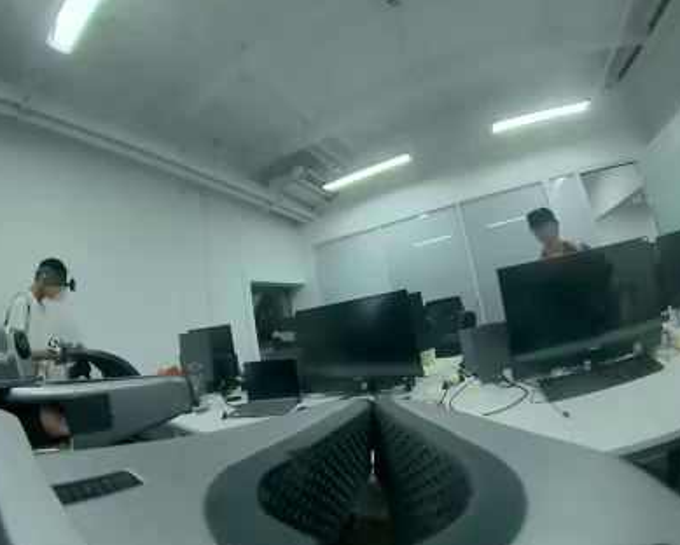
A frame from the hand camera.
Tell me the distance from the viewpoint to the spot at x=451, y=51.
2.40m
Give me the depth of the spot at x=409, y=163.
4.13m
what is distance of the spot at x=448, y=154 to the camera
3.83m
